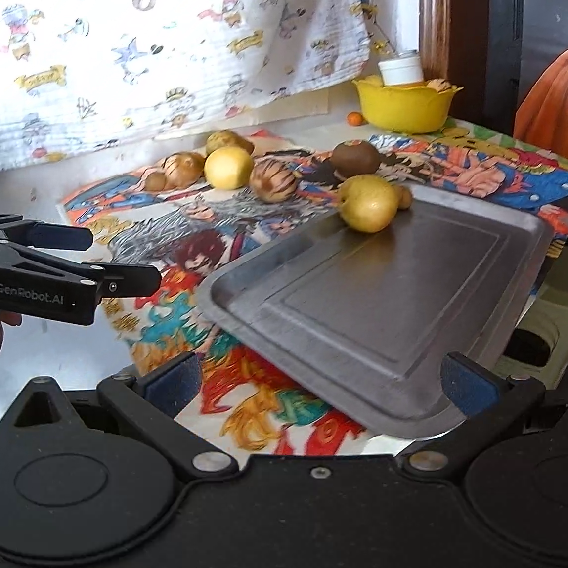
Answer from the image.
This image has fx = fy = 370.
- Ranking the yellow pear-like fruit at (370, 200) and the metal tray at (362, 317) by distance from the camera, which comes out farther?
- The yellow pear-like fruit
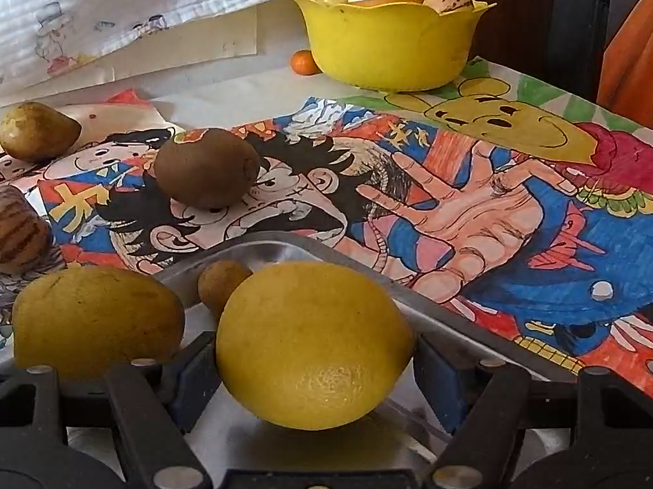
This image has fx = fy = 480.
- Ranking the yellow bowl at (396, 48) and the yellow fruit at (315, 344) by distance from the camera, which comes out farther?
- The yellow bowl
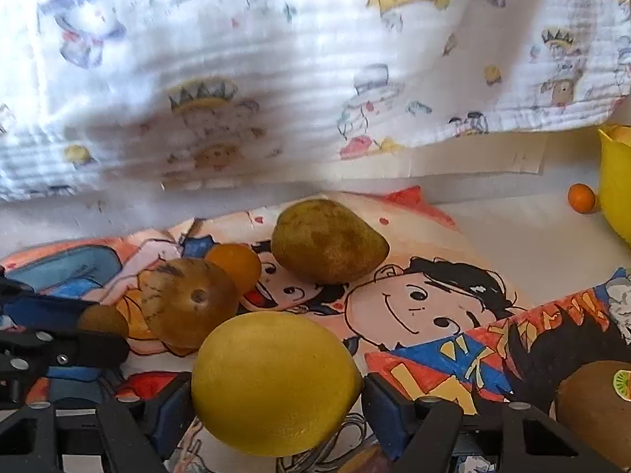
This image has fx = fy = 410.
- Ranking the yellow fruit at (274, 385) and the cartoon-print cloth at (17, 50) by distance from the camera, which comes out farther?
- The cartoon-print cloth
